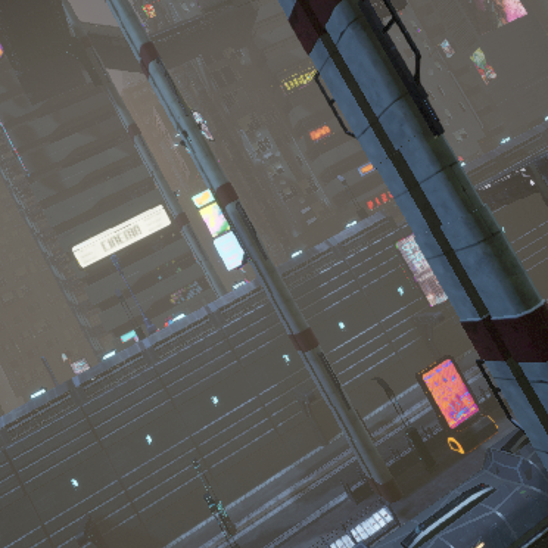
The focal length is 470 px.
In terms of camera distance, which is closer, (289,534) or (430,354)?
(289,534)

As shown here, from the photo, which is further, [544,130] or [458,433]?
[544,130]

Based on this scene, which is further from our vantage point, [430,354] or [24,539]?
[430,354]

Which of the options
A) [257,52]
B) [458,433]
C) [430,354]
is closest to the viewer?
[458,433]

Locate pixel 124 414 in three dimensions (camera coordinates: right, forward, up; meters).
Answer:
(-11.31, 34.26, -10.54)

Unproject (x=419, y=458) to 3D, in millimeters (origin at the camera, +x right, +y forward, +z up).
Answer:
(8283, 28453, -10776)

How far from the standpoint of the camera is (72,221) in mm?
47565

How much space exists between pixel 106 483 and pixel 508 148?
4603 cm

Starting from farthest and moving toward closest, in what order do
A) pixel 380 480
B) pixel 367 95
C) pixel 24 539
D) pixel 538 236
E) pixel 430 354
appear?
1. pixel 538 236
2. pixel 430 354
3. pixel 24 539
4. pixel 380 480
5. pixel 367 95

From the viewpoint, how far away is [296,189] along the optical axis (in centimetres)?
5264

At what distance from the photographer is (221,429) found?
36.0m

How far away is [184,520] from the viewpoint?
3452 centimetres

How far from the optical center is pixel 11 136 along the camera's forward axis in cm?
4592

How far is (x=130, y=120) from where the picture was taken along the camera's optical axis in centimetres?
4039

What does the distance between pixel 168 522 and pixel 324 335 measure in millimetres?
18664

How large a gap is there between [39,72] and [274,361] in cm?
3476

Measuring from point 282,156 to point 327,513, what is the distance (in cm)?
3677

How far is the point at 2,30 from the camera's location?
3624 centimetres

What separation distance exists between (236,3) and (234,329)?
1068 inches

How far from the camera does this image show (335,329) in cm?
3975

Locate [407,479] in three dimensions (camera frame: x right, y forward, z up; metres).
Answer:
(7.29, 27.21, -11.49)

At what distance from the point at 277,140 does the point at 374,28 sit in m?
45.3

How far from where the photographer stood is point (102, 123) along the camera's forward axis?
159 feet
